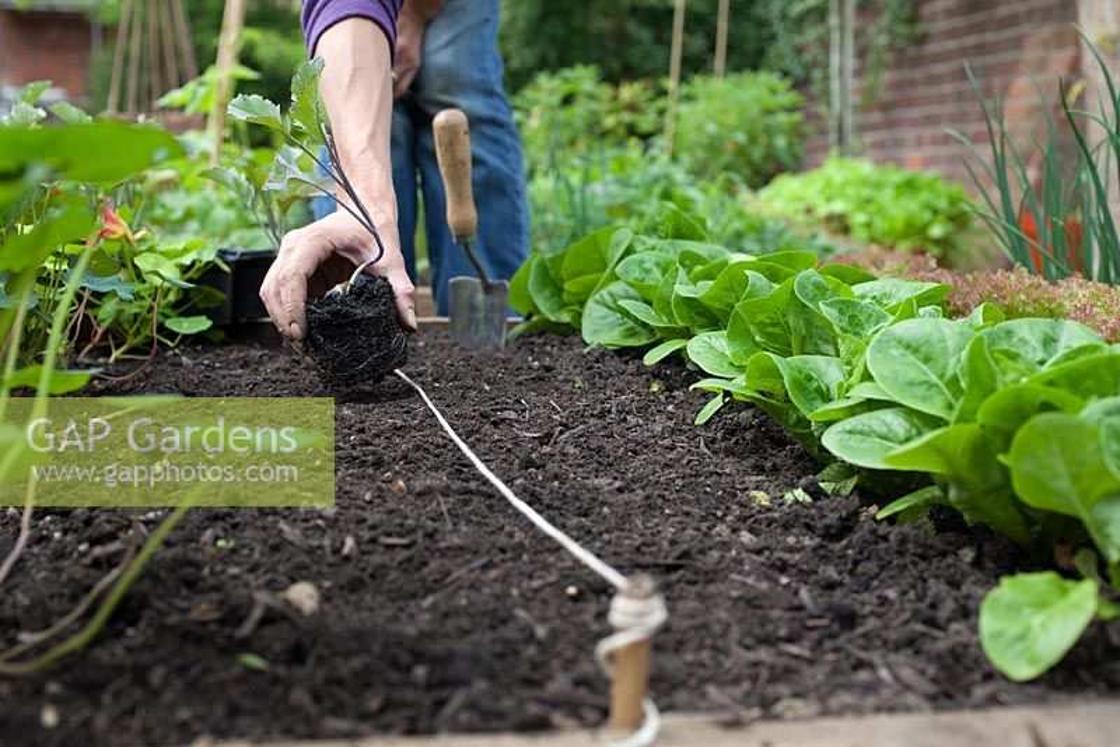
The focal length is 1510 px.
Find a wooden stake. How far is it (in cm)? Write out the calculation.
Position in the image: (632, 669)
Edge pixels: (625, 732), (643, 574)
Size in pixels = sqrt((643 - 625)**2 + (732 - 574)**2) = 159 px
True size ~ 9.0 cm
Distance = focal length * true size / size in pixels = 1510 * 9.0 / 159 = 85.5 cm
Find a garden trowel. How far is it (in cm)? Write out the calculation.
Position in the image: (462, 221)
Edge pixels: (445, 109), (485, 347)
Size in pixels = sqrt((485 - 445)**2 + (347 - 109)**2) = 241 px
True size ~ 24.9 cm
Distance = focal length * true size / size in pixels = 1510 * 24.9 / 241 = 156.0 cm
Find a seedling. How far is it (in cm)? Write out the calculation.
Position in the image: (359, 305)
Edge pixels: (297, 70), (373, 381)
Size in pixels = sqrt((373 - 297)**2 + (381 - 70)**2) = 320 px
True size ~ 26.9 cm
Distance = focal length * true size / size in pixels = 1510 * 26.9 / 320 = 126.9 cm
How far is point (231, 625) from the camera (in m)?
0.930
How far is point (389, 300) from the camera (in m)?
1.291
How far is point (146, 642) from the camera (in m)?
0.916
